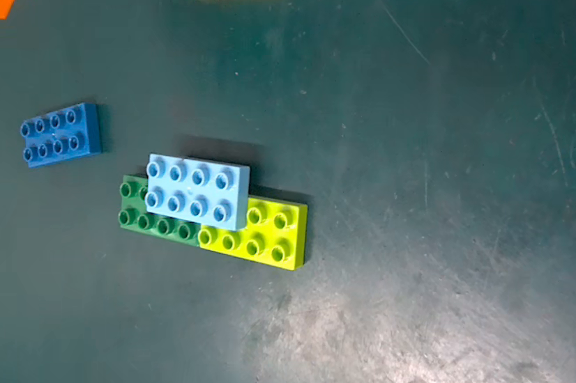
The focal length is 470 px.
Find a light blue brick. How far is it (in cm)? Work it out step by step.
Pixel: (196, 190)
Edges: (192, 221), (200, 160)
Size in the image = √((200 − 192)² + (221 − 160)²) = 62 px
Physical size ≈ 3.2 cm
Distance = focal length × physical size / size in the image = 470 × 3.2 / 62 = 24.3 cm
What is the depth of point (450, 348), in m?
0.23
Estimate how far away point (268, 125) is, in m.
0.27
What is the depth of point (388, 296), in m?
0.24
